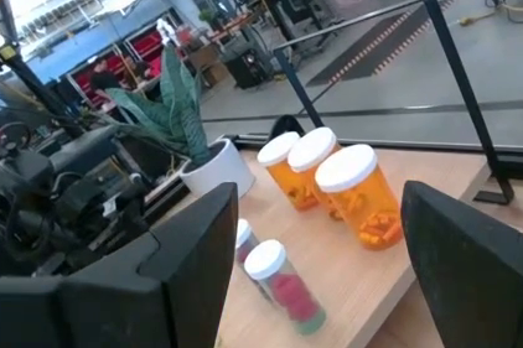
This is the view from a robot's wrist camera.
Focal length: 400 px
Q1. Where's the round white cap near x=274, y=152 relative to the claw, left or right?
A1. Easy: left.

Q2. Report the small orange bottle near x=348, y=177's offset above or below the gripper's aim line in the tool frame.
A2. It's 6.8 cm down.

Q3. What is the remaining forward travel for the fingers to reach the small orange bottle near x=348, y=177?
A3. Something like 14.5 cm.

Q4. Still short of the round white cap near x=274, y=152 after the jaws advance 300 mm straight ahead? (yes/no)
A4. No.

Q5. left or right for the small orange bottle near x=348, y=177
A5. That's right.

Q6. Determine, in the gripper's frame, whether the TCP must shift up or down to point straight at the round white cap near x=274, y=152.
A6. Move the gripper down.

